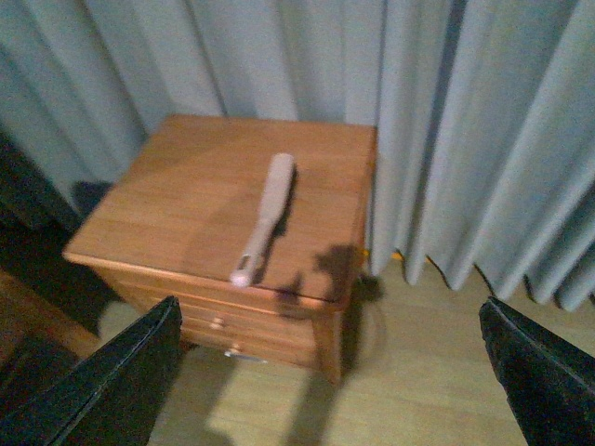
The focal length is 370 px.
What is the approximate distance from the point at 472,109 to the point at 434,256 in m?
0.484

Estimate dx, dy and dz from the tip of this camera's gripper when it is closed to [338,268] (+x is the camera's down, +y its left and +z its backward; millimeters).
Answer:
(39, -53, -446)

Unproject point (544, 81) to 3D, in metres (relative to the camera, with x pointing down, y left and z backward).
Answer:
(-0.215, -0.363, -0.538)

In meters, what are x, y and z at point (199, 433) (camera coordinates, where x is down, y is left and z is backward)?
(0.496, 0.235, -0.881)

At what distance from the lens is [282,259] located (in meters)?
0.567

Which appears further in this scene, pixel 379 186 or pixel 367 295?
pixel 367 295

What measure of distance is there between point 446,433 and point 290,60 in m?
0.850

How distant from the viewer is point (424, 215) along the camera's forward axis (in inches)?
32.40

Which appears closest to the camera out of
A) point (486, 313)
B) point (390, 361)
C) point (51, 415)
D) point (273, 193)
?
point (51, 415)

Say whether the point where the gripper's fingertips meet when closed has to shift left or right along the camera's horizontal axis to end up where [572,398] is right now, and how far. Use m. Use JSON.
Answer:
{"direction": "right", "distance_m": 0.045}

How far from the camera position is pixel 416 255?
95.1 cm

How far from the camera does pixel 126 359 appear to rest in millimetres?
75

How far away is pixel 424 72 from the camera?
630 millimetres

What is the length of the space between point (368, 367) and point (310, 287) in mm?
506

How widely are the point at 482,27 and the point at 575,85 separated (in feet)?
0.620

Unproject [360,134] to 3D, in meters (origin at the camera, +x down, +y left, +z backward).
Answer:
(-0.180, -0.122, -0.716)

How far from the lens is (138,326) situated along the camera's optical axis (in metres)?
0.085

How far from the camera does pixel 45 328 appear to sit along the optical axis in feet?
2.854

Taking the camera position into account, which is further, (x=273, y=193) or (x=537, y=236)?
(x=537, y=236)

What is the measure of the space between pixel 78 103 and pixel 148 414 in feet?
3.018

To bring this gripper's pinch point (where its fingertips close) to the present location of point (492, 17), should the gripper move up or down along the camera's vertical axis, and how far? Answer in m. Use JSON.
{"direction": "up", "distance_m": 0.312}

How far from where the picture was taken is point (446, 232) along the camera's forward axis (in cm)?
94.4

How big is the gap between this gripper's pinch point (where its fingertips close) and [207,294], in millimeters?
530

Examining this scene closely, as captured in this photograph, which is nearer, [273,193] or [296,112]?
[273,193]

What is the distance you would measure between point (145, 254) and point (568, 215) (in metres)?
0.783

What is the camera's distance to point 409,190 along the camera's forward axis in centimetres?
85.8

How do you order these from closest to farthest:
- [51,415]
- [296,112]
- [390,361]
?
[51,415], [296,112], [390,361]
